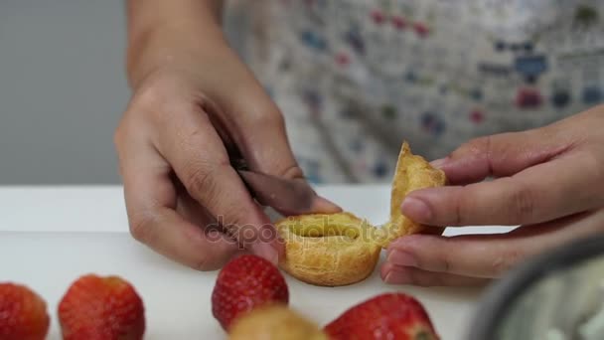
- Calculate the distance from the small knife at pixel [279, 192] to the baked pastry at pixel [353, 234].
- 3.6 centimeters
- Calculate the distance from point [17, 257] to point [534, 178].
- 22.0 centimeters
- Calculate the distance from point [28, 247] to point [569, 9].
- 28.5 centimeters
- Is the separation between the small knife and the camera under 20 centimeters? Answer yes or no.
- no
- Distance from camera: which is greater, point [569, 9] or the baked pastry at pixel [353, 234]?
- point [569, 9]
